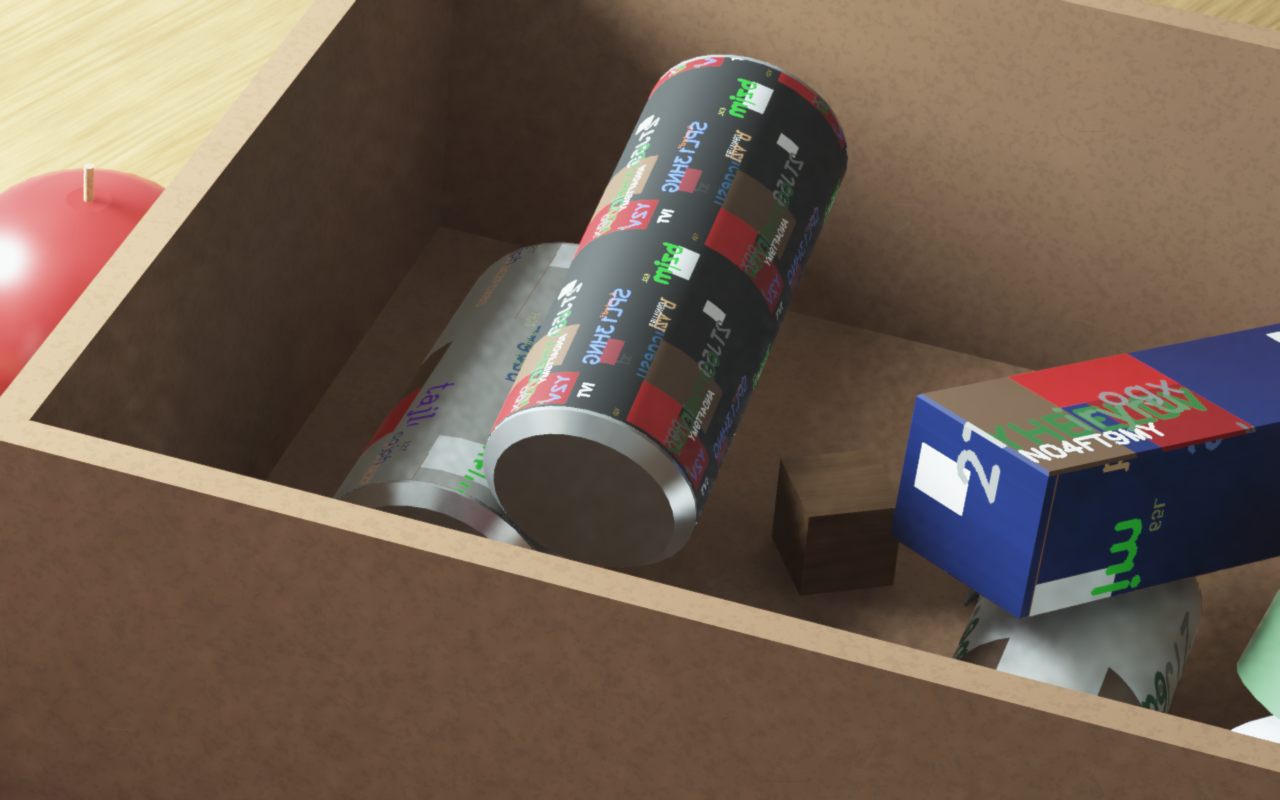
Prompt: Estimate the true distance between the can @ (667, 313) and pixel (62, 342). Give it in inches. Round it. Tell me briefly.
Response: About 6 inches apart.

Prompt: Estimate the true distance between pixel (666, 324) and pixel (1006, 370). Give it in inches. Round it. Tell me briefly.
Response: About 8 inches apart.

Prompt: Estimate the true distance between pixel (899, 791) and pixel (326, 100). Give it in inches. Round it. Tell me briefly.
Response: About 11 inches apart.

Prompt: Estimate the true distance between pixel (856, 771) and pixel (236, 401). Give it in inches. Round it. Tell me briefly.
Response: About 10 inches apart.

